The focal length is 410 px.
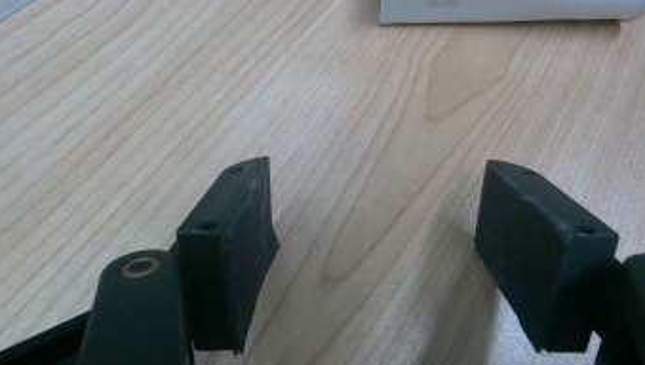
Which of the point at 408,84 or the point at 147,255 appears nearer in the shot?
the point at 147,255

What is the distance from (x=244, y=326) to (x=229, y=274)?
13 millimetres

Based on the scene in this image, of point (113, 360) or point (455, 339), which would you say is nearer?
point (113, 360)

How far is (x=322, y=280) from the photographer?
0.104 metres

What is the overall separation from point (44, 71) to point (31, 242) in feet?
0.204

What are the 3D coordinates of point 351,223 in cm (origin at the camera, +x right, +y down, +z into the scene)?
(0.8, 1.1, 11.1)

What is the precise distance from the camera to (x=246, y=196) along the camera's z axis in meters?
0.079

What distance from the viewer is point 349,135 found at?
0.124m

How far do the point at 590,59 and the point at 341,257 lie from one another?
0.361 feet

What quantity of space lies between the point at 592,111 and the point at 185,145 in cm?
12.6

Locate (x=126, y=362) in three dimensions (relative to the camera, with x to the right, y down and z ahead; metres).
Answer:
(-0.023, 0.021, 0.050)

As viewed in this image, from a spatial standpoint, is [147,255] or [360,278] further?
[360,278]

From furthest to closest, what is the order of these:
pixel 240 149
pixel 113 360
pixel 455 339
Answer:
pixel 240 149 > pixel 455 339 > pixel 113 360

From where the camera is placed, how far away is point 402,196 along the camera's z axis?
11.4 centimetres

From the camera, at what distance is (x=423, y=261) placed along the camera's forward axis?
10.5cm

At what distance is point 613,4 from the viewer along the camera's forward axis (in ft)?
0.437

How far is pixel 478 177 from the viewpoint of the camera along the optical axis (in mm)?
116

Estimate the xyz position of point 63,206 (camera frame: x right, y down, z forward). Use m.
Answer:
(-0.071, 0.007, 0.116)

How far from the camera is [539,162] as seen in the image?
0.387 ft

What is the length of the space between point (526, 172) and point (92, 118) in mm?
124

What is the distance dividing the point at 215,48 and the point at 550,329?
0.420ft

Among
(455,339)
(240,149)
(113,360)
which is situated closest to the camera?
(113,360)

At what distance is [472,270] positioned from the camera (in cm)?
10.4
